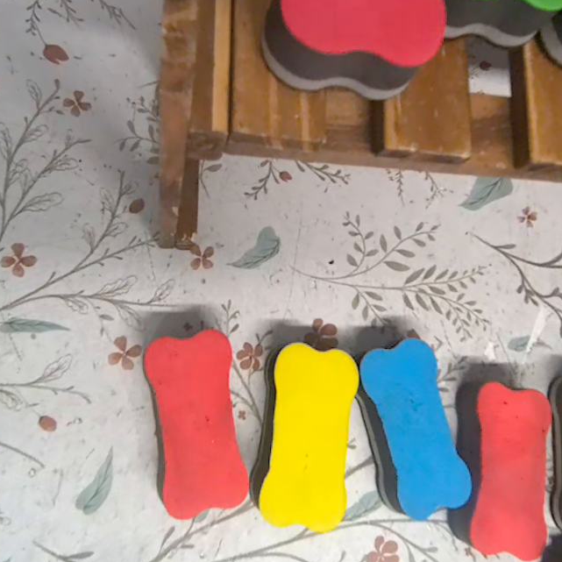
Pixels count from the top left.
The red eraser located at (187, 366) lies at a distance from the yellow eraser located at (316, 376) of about 6 centimeters.
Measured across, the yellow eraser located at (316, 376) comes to 3 centimeters.
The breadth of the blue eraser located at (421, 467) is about 3 centimeters.
